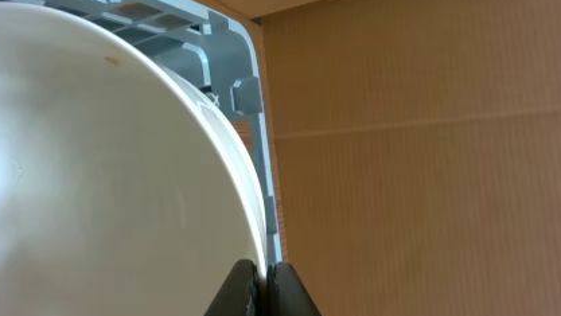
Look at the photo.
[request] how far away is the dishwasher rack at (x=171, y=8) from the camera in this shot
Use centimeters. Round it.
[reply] 25 cm.
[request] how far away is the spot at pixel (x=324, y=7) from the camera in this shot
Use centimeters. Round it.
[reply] 56 cm.
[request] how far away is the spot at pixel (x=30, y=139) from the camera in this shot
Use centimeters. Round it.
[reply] 15 cm.
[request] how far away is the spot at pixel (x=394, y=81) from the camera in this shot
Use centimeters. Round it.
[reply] 54 cm.
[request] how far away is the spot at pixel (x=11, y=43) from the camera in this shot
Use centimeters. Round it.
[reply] 13 cm.
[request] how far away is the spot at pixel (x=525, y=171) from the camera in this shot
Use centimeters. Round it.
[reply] 49 cm.
